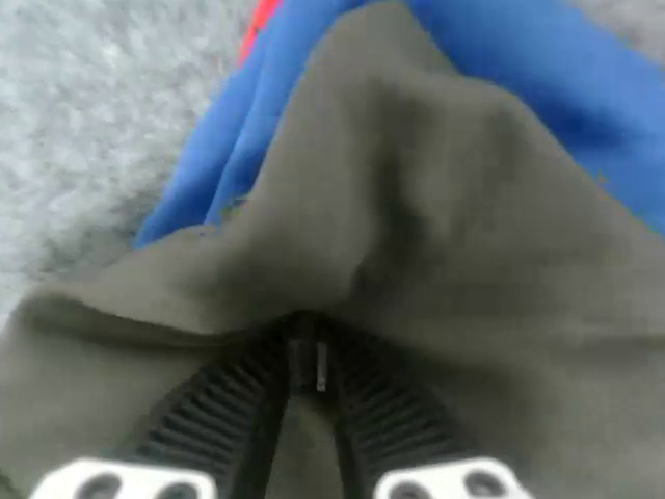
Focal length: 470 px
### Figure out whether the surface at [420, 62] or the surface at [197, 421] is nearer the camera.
The surface at [197, 421].

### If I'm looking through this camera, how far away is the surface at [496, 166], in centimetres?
Approximately 11.7cm.

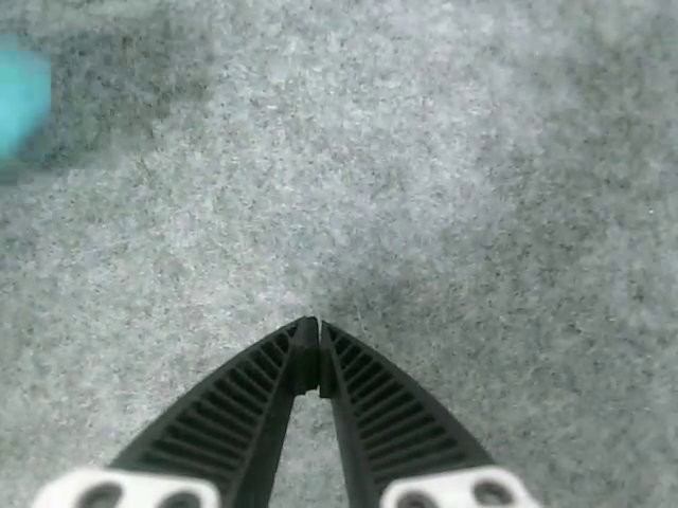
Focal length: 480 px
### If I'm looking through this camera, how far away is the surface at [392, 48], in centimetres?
Approximately 14.4cm.

